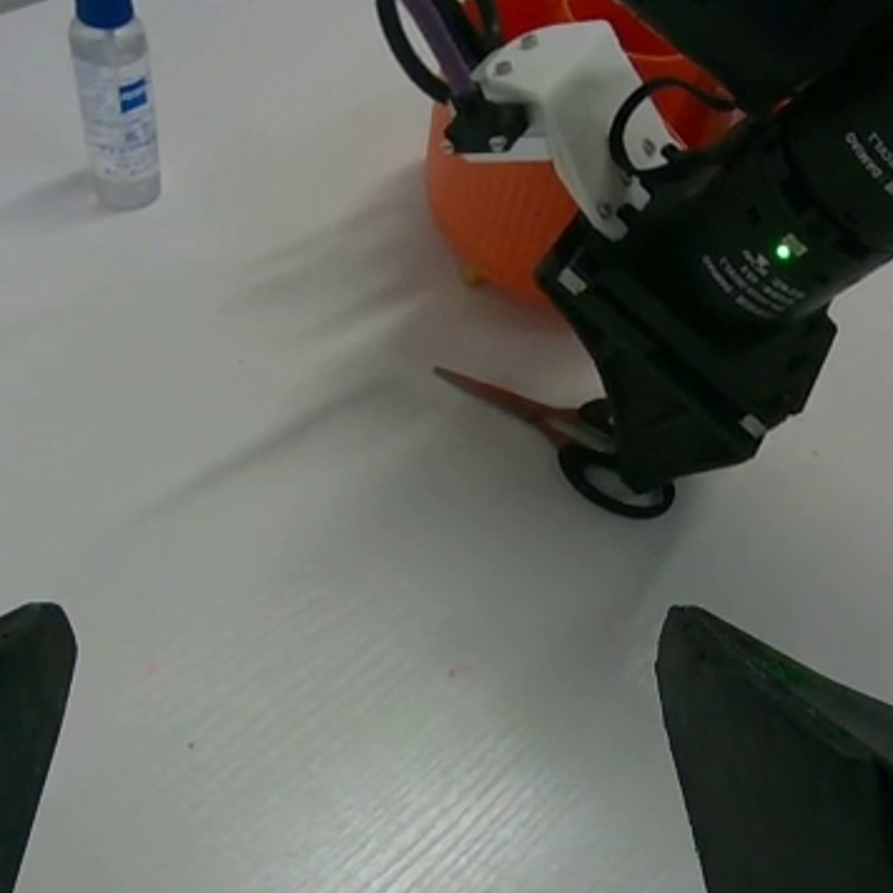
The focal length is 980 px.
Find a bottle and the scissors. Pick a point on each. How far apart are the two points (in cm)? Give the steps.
Bottle: pixel (104, 33), depth ≈ 38.8 cm
Scissors: pixel (578, 430), depth ≈ 42.0 cm
Gap in the image plane ≈ 24.9 cm
Depth gap = 42.0 - 38.8 = 3.2 cm
Total distance = √(gap in the image plane² + depth gap²) = √(24.9² + 3.2²) = 25.1 cm
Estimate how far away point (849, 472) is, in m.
0.433
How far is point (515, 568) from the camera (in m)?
0.385
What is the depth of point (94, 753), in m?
0.326
